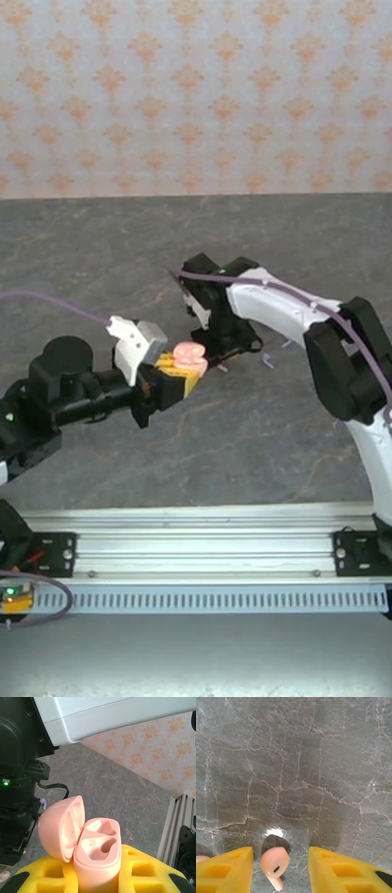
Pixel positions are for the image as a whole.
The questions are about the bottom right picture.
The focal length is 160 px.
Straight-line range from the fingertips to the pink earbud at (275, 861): 1 cm.
